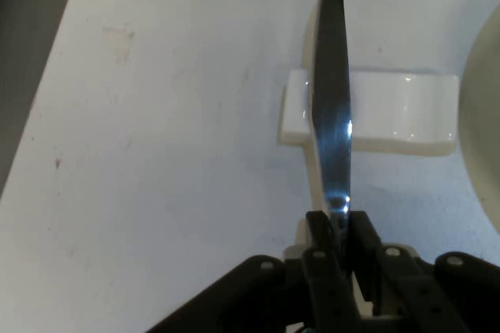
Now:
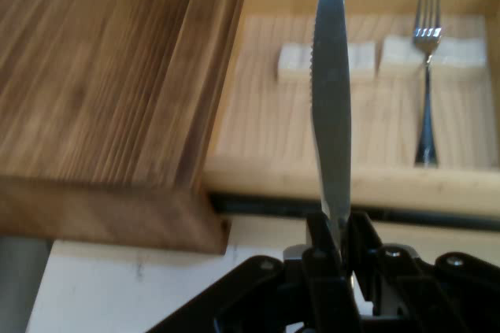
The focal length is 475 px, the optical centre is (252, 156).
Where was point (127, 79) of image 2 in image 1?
out of view
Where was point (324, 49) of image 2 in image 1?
moved
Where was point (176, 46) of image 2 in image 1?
out of view
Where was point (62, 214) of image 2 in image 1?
out of view
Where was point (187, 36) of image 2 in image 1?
out of view
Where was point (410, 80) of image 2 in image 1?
out of view
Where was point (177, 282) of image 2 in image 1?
out of view
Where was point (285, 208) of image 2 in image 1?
out of view
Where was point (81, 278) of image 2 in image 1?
out of view
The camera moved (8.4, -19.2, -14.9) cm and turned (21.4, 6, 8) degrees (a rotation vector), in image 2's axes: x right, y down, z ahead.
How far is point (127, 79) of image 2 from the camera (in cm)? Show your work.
Match in image 1: out of view, so can't triangulate
Depth by eye ≈ 42.8 cm
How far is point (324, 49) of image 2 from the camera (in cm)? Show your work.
Match in image 1: it moved, so can't triangulate
Depth by eye ≈ 16.9 cm
